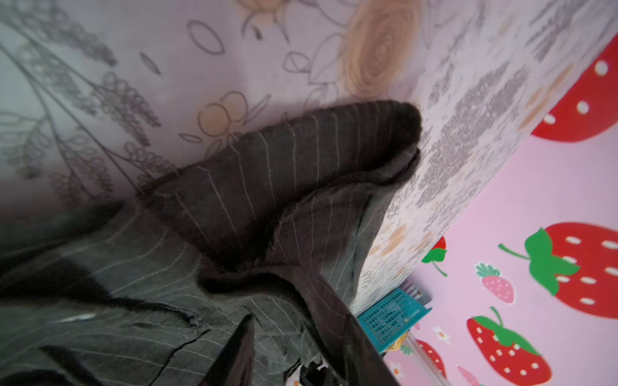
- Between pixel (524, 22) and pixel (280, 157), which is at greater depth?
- Pixel (524, 22) is further.
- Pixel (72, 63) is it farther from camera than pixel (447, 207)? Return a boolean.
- False
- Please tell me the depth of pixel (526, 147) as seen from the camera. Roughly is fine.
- Around 14 inches.
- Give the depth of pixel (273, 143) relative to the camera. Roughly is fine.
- Around 3 inches.
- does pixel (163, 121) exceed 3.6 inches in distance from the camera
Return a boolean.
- False
